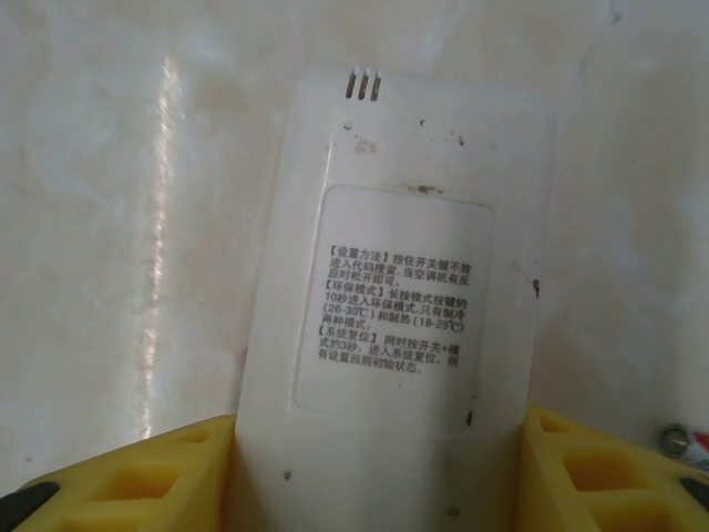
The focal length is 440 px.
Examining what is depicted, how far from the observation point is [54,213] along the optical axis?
112 mm

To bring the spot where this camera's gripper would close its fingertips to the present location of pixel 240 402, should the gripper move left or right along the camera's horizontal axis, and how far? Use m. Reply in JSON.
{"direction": "left", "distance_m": 0.021}

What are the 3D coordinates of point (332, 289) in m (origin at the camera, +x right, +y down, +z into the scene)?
(-0.004, 0.003, 0.079)

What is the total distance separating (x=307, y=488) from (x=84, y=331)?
0.07m

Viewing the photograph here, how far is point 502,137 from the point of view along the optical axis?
8.1 centimetres

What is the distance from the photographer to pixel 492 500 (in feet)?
0.25

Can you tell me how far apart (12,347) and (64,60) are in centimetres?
7.5

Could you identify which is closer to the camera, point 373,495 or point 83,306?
point 373,495

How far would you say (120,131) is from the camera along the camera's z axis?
0.11 metres

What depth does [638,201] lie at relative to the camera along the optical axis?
0.12 m

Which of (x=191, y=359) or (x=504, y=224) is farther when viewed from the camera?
(x=191, y=359)

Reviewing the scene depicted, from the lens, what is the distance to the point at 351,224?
0.08m

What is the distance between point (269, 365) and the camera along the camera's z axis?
0.08 m

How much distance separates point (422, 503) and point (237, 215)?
0.08m

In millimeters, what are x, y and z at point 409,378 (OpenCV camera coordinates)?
(10, 19, 77)

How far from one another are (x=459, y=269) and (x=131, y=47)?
10.3 cm

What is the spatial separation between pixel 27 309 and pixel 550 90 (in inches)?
6.01

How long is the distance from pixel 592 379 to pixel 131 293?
0.13 m

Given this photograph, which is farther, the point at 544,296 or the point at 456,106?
the point at 544,296

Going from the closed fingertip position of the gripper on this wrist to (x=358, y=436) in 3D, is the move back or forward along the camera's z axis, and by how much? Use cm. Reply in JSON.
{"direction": "back", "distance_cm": 1.7}

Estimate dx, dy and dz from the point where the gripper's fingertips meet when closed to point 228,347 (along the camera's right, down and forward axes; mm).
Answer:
(-34, -15, 21)

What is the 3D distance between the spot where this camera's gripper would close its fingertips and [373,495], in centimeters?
1.9

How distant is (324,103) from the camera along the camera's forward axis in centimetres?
8.3

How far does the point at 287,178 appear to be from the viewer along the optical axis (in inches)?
3.26

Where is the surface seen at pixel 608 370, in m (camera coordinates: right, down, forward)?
(0.072, 0.028, 0.123)
